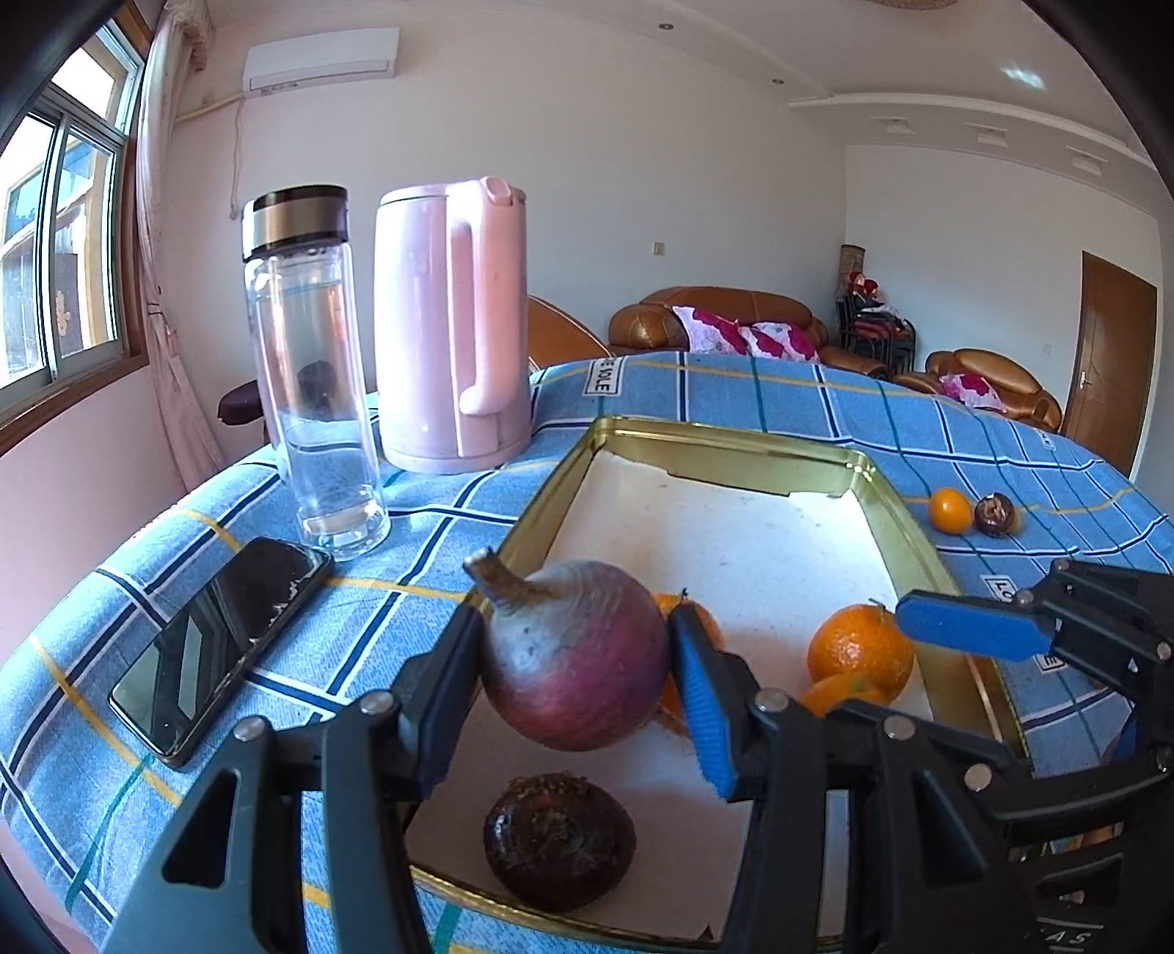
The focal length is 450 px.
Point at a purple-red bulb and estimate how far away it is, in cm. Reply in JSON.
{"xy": [575, 660], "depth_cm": 9.3}
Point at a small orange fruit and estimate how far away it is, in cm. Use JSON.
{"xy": [951, 510], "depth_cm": 25.4}
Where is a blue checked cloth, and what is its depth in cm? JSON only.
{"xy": [918, 425], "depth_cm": 37.4}
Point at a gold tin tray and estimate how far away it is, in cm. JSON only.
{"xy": [734, 440], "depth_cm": 29.4}
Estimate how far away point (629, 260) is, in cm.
255.8
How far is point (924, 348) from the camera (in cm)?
306.2
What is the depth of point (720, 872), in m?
0.096
